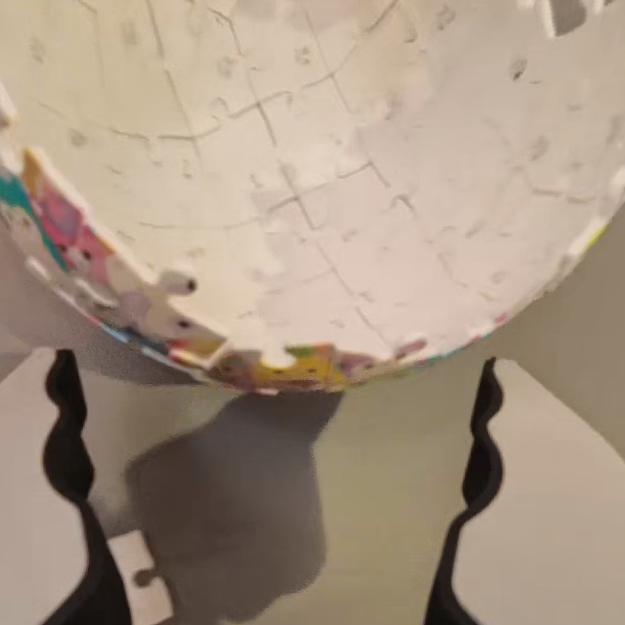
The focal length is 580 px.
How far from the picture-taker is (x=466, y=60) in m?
0.15

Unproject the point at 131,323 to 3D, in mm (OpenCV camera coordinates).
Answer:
(-30, 3, 95)

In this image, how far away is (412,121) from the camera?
0.16m

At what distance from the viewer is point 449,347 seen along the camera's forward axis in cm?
10.5

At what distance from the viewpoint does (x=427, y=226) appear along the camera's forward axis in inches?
5.55

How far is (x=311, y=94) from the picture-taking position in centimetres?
16.6

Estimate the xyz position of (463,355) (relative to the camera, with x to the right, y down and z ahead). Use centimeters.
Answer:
(5.2, 1.7, 20.5)

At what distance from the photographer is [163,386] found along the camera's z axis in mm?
171

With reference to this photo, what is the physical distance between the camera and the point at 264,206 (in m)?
0.16

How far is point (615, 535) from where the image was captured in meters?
0.08

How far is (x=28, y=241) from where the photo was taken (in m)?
0.09
